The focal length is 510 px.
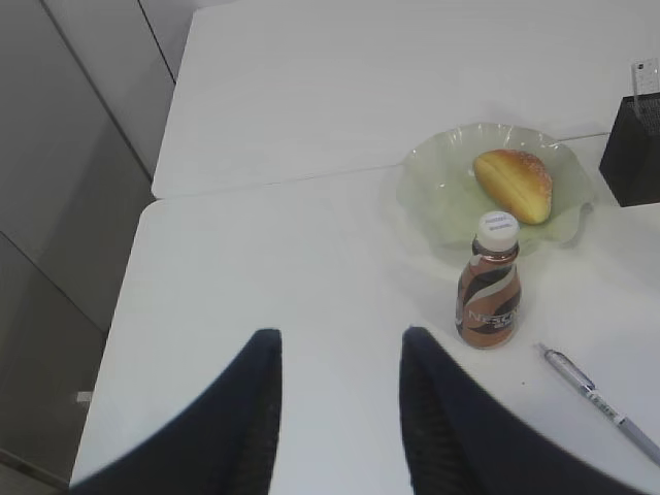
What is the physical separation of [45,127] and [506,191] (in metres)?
1.002

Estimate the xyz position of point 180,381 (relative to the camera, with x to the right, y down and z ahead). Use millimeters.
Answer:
(-160, 160, 543)

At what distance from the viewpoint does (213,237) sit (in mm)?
673

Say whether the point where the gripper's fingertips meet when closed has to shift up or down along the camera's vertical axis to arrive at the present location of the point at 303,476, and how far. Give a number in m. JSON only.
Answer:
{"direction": "down", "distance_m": 0.190}

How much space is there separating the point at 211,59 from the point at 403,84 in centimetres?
38.9

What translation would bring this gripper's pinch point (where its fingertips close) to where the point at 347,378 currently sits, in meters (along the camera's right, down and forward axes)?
(0.014, 0.118, 0.394)

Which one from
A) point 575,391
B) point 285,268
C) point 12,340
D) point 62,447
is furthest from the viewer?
point 62,447

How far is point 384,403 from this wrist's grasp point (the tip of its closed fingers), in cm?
39.9

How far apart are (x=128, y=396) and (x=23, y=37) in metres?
0.870

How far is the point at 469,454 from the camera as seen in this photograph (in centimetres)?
7.0

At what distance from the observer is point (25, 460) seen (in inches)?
39.73

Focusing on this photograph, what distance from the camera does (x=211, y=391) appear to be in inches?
3.49

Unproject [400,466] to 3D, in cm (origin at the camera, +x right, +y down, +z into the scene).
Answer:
(6.2, 20.9, 45.4)

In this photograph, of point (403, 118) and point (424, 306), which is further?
point (403, 118)

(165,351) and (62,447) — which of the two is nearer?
(165,351)

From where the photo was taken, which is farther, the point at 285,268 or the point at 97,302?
the point at 97,302

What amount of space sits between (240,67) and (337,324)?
0.589 m

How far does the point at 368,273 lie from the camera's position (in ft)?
1.955

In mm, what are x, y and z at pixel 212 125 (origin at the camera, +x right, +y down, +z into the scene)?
(-196, -175, 842)

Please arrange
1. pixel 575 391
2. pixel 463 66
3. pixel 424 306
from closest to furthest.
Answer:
pixel 575 391 < pixel 424 306 < pixel 463 66

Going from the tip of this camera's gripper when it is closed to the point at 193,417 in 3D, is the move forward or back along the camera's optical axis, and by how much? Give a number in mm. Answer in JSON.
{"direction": "back", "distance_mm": 40}

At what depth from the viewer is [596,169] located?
2.137 feet

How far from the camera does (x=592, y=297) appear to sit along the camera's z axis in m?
0.533

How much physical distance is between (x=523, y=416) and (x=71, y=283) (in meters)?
1.120

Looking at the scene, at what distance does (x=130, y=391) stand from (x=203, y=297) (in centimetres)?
12.7

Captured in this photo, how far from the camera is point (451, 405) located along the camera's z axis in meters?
0.084

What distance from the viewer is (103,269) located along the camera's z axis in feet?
4.450
